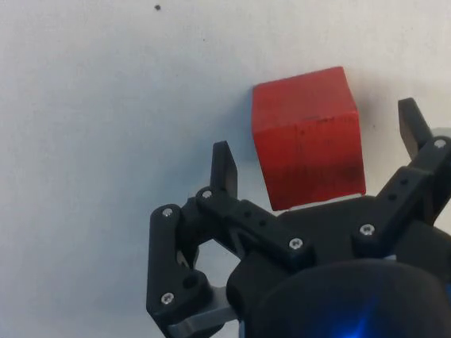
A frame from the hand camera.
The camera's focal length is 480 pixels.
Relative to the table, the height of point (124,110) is 0 mm.
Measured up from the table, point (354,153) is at 54 mm.
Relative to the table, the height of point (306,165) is 53 mm.
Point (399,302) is 170 mm above the table.
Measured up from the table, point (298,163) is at 53 mm.
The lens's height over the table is 242 mm.
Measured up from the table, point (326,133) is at 53 mm.
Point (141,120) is 0 mm above the table.
